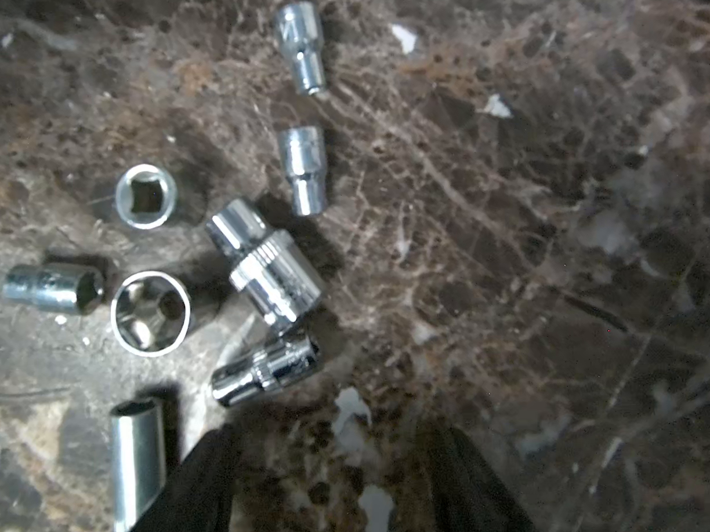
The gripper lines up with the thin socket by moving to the left.
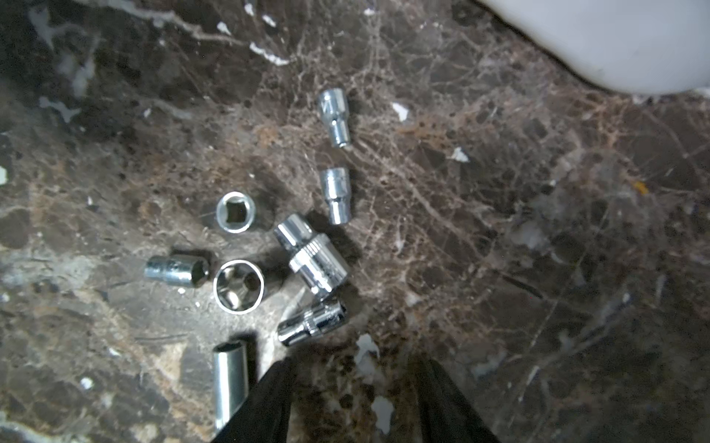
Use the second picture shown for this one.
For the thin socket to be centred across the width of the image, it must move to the right.
